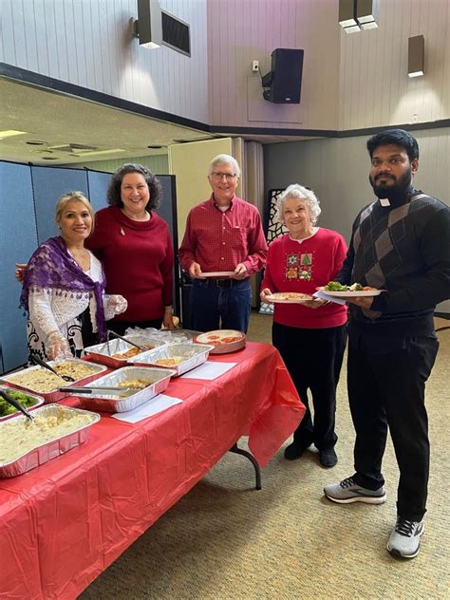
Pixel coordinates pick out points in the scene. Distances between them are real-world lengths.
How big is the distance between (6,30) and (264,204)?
12.6 feet

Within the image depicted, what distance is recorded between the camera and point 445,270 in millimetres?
1519

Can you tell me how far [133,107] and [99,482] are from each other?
4.14m

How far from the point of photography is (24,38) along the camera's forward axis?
3402mm

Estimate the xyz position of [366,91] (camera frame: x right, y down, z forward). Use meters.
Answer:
(1.75, -2.56, 5.59)

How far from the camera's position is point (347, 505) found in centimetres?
202

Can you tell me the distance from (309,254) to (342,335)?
1.44 feet

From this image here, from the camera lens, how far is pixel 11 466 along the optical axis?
98 cm

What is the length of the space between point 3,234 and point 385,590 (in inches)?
139

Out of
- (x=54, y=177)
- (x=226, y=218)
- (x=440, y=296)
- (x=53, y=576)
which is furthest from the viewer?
(x=54, y=177)

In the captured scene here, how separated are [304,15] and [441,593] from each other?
19.1 ft

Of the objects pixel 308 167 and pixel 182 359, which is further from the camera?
pixel 308 167

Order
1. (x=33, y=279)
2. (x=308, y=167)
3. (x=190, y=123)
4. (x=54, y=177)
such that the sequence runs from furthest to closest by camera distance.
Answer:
(x=308, y=167)
(x=190, y=123)
(x=54, y=177)
(x=33, y=279)

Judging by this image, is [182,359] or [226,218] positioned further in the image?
[226,218]

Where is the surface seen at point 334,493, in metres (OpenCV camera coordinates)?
(0.49, 0.87, 2.05)

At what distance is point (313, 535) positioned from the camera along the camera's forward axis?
72.0 inches

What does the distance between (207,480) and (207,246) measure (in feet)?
4.02

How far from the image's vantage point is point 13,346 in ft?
12.6

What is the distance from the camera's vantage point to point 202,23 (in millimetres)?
5207

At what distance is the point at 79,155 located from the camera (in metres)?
8.48

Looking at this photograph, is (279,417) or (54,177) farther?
(54,177)

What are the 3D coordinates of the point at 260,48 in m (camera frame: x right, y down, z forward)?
(0.43, -3.01, 5.45)

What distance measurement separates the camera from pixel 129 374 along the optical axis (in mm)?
1571
